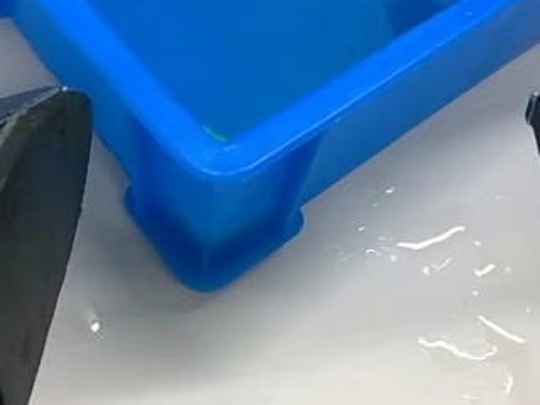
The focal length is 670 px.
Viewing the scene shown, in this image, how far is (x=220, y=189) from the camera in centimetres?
16.1

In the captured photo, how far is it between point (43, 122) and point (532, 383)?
0.175 m

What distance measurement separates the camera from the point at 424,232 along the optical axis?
0.724ft

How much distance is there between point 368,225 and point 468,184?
4.1cm

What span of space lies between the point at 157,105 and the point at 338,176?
0.091m

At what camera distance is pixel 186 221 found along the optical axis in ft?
0.610

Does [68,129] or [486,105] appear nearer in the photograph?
[68,129]

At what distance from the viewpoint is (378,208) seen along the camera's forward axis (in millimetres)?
224

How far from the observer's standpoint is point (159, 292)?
0.200m

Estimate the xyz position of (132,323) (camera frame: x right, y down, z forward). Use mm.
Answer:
(-39, 34, 195)

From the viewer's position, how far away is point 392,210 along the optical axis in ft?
0.734

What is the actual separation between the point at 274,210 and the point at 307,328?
38mm

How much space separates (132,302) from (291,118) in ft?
0.265

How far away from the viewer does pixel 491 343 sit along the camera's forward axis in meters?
0.206

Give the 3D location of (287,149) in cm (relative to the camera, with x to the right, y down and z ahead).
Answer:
(0.4, -1.2, 14.7)

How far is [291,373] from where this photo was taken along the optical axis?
193mm

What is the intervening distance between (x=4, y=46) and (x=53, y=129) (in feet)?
0.560

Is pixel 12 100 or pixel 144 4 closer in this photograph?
pixel 12 100

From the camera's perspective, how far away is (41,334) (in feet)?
0.269

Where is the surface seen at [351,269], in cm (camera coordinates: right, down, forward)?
(2.6, 2.1, 21.2)

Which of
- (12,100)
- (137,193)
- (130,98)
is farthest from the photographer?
(137,193)

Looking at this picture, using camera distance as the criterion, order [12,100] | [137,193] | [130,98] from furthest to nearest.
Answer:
[137,193] → [130,98] → [12,100]

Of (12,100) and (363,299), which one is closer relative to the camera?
(12,100)
